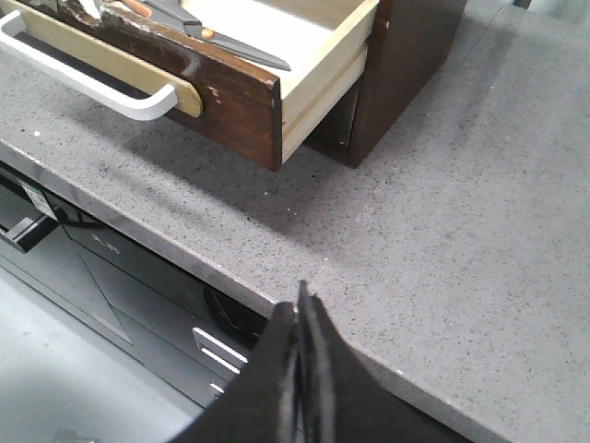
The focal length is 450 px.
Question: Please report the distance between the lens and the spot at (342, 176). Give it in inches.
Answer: approx. 18.4 inches

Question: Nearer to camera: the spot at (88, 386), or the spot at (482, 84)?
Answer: the spot at (482, 84)

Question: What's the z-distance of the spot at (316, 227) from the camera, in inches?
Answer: approx. 16.8 inches

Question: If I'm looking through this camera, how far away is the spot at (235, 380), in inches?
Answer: approx. 3.1 inches

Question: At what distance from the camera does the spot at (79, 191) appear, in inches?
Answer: approx. 17.8 inches

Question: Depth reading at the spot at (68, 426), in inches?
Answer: approx. 43.9 inches

